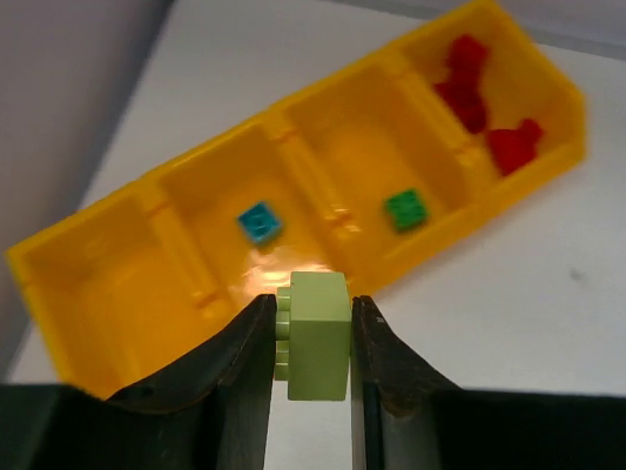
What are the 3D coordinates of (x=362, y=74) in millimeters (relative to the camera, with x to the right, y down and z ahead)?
(45, -145, 420)

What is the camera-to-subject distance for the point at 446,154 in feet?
1.274

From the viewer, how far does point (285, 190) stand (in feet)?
1.494

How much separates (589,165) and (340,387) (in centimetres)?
43.7

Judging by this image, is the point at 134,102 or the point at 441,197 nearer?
the point at 441,197

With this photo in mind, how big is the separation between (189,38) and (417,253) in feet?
1.193

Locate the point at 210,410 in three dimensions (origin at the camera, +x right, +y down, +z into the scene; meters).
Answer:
(-0.015, 0.026, 0.067)

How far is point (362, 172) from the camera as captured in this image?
1.517 feet

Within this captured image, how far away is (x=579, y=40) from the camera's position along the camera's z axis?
51.7 centimetres

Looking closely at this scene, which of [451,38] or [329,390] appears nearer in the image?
[329,390]

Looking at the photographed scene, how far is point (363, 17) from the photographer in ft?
1.774

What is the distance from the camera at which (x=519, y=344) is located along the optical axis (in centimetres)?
40.2

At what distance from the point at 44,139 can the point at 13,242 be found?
0.100 metres

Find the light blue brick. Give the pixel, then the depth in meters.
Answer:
[258, 222], 0.436 meters

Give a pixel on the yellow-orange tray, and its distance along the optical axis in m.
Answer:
[411,247], 0.391 m

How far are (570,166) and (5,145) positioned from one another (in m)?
0.505

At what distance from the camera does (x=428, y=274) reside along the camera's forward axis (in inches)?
16.86

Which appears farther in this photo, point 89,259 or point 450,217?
point 89,259

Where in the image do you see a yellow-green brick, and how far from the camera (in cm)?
[317,319], 13.4 cm

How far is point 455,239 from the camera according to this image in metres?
0.410
